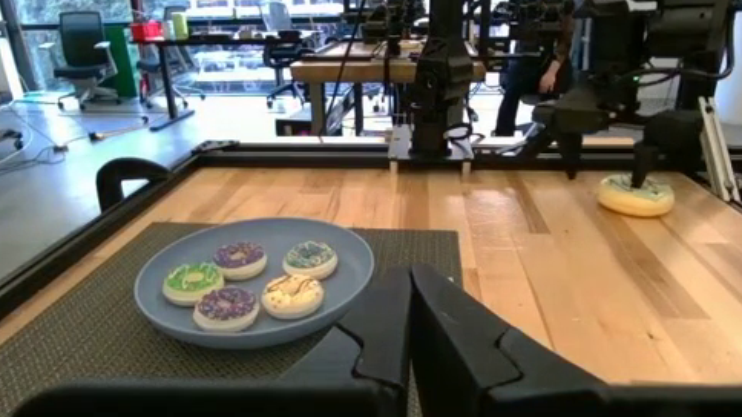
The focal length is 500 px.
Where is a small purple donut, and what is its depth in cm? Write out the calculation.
Location: (238, 253)
Edges: (213, 261), (262, 248)
Size in pixels = sqrt((262 - 213)^2 + (261 - 248)^2) = 51 px
Physical size ≈ 4.6 cm
Depth = focal length * physical size / size in pixels = 500 * 4.6 / 51 = 45.1 cm
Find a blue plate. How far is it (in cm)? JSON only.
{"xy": [276, 233], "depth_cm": 50.8}
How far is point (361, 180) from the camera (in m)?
0.71
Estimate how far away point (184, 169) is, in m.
0.73
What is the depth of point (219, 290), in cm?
40.3
